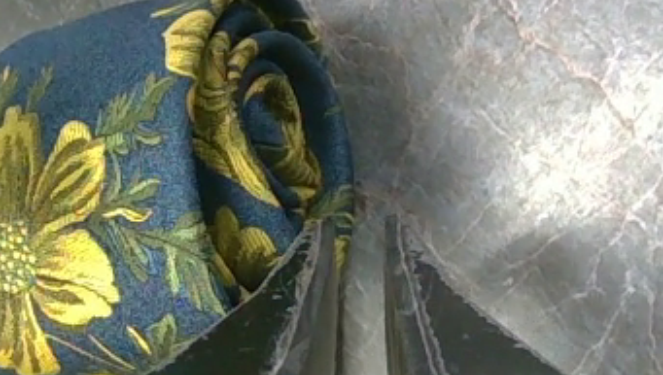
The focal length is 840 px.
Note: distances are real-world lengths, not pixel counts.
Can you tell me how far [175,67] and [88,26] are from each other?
29 mm

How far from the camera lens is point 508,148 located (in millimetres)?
180

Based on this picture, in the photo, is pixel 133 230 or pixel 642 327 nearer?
pixel 133 230

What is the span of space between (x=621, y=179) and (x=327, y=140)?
0.195 feet

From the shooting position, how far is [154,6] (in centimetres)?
15.6

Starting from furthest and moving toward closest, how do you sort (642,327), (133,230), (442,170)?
(442,170), (642,327), (133,230)

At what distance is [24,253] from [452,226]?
8.9 cm

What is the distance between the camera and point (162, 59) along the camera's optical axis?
14.4cm

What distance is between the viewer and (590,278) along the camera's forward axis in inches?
6.67

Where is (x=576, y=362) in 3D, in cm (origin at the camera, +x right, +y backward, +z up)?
(5.0, -17.1, -3.5)

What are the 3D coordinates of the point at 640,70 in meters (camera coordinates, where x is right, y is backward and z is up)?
(0.062, -0.164, 0.023)

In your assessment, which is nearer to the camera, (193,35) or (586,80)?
(193,35)

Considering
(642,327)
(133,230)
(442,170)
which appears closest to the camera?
(133,230)

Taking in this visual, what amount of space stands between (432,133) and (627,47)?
0.154 ft

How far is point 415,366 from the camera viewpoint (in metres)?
0.086

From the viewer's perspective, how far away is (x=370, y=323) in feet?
0.650

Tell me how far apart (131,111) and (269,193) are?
0.088ft

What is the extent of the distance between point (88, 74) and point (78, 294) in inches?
1.52

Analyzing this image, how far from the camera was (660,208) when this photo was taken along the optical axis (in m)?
0.162

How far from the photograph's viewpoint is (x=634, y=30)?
165mm

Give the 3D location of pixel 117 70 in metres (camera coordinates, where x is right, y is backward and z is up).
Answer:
(-0.037, -0.148, 0.020)

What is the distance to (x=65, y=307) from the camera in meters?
0.147
